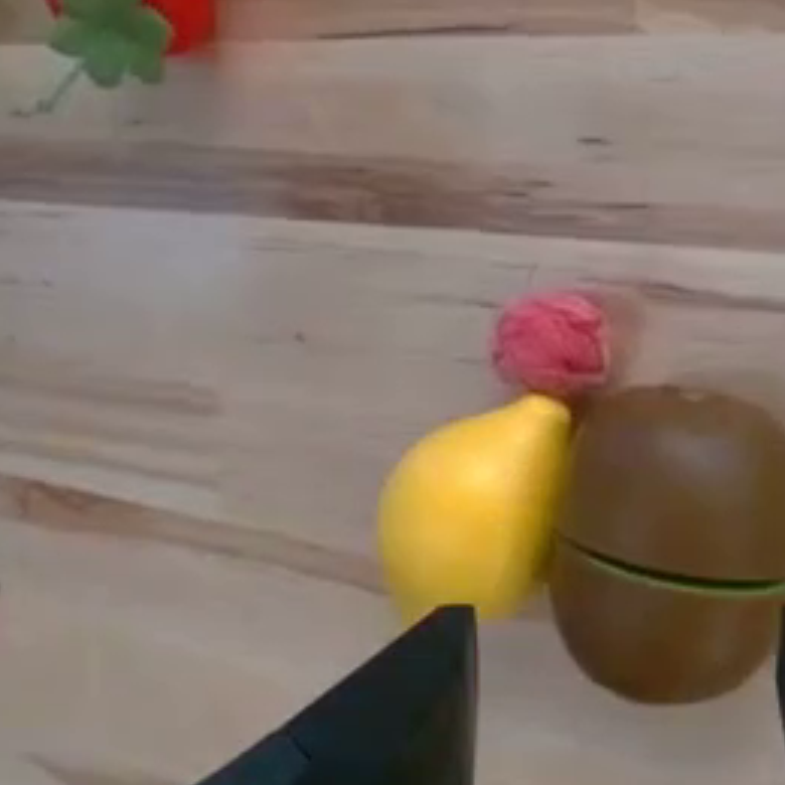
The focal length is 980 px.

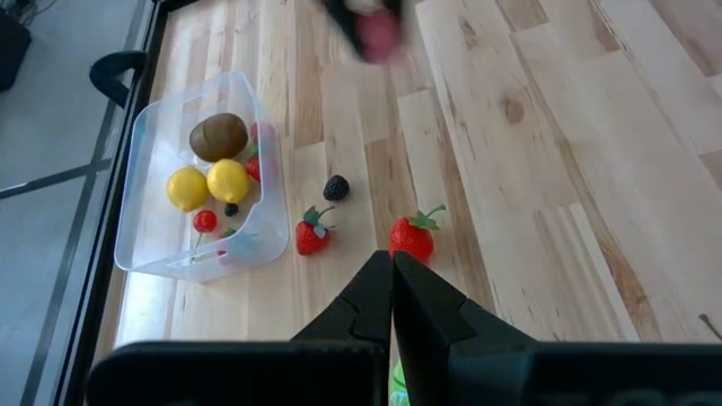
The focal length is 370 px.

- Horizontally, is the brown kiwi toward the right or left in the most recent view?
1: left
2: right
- 1: left
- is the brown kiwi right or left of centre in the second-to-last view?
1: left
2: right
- 2: right
